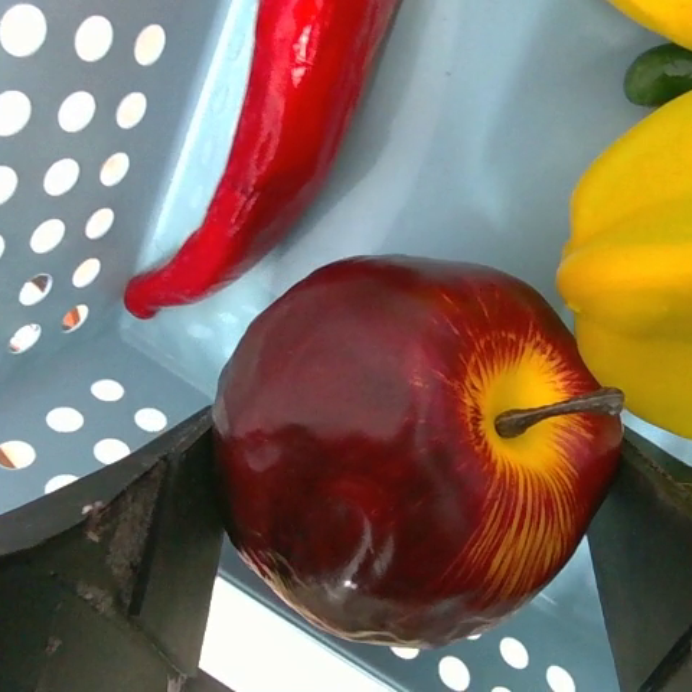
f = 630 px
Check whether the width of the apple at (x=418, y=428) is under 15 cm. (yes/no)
yes
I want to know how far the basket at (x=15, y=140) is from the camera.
Depth: 11.4 cm.
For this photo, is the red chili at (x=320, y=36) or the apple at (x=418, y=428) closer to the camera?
The apple, it seems.
